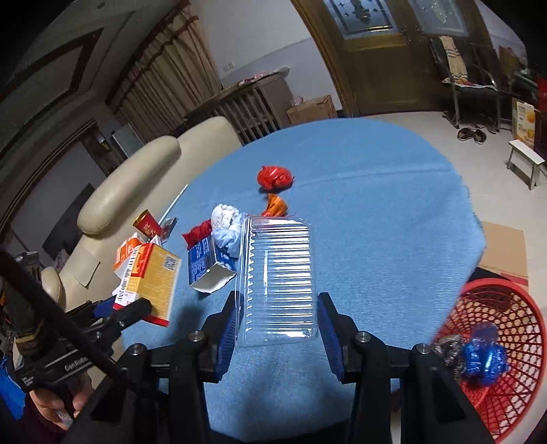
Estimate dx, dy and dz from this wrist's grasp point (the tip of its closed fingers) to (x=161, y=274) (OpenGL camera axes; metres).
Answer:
(-0.119, 0.002, -0.060)

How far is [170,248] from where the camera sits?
479 mm

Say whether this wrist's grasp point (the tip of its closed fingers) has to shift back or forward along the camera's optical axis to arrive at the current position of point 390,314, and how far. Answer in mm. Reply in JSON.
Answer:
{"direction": "forward", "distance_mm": 51}

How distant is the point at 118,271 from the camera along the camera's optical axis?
1.314 feet

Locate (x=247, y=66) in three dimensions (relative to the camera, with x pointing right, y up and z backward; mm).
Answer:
(-371, 2207, -1962)

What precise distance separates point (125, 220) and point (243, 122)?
1896 mm

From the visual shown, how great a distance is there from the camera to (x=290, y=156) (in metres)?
0.519

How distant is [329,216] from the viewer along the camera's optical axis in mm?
311

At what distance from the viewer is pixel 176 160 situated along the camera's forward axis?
756 mm

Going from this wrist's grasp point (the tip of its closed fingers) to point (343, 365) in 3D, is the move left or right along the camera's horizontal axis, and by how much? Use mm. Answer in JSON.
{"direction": "right", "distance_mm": 23}

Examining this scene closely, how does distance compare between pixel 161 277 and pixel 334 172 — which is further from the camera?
pixel 334 172

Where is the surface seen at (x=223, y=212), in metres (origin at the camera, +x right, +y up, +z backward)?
(-0.087, 0.046, -0.335)

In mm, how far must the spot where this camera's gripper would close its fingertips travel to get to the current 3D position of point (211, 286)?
202

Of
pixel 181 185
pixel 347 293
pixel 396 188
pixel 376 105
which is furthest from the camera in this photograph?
pixel 376 105

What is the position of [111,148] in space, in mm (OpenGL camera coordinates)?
(-3400, 1905, -2994)

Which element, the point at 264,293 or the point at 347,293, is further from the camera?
the point at 347,293

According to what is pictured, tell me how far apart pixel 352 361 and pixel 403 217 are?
0.243 m

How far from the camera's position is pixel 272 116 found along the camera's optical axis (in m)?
1.883

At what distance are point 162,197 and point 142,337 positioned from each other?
0.563 metres

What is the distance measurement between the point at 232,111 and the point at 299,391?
7.868 feet

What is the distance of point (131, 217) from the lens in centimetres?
61.3

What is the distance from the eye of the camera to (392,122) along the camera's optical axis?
170.8 centimetres

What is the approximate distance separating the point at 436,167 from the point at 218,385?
46.8 cm

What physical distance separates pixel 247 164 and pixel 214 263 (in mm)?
424

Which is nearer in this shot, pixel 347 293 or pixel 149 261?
pixel 149 261

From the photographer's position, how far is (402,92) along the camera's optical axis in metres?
1.633

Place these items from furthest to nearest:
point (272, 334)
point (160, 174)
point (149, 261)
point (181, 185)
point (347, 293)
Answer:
point (181, 185) > point (160, 174) > point (347, 293) > point (149, 261) > point (272, 334)
